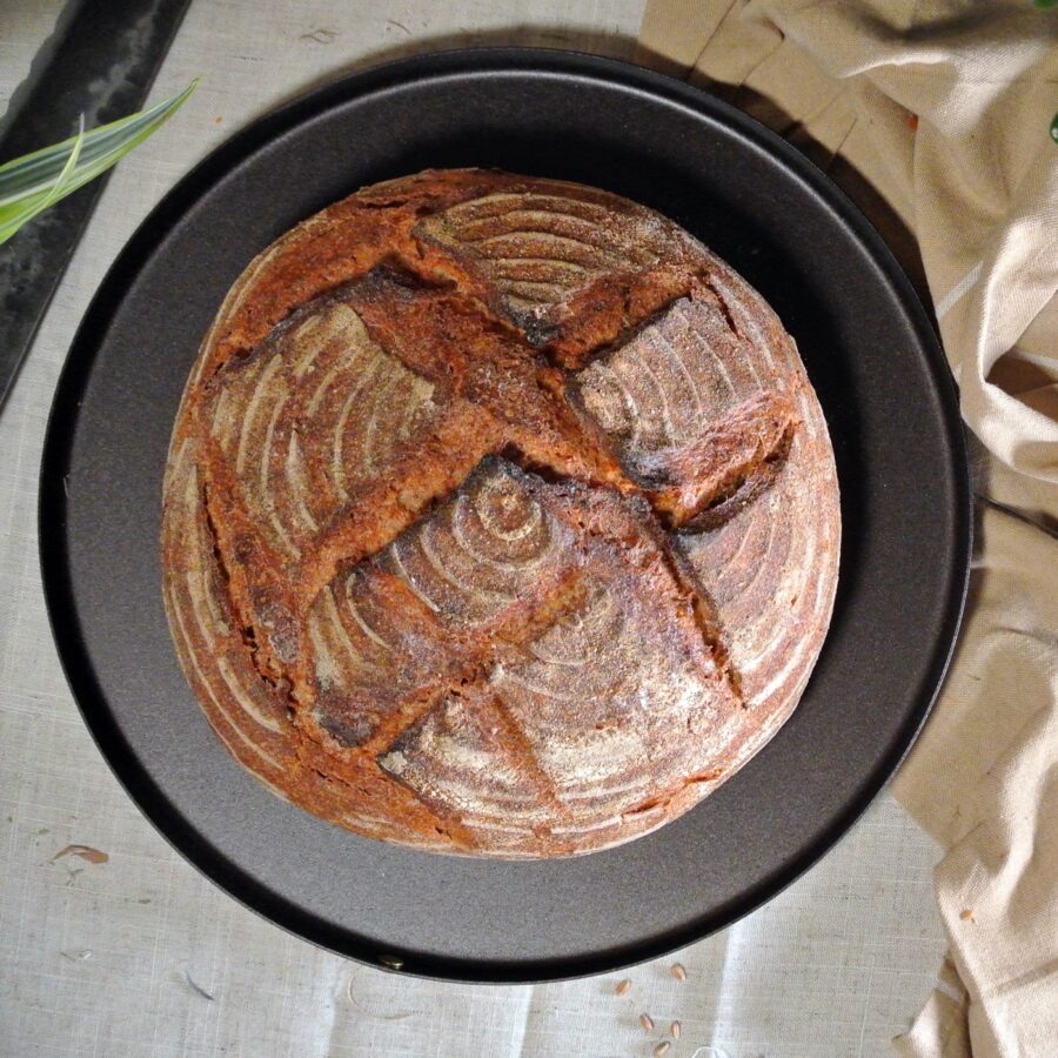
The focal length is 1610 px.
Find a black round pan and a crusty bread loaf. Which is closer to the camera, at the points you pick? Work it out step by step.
Black round pan: at (851, 388), depth ~ 57.7 cm
Crusty bread loaf: at (496, 519), depth ~ 48.9 cm
Comparison: 48.9 < 57.7
Closer: crusty bread loaf
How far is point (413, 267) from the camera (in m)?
0.52
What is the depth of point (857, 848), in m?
0.61
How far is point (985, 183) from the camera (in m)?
0.55
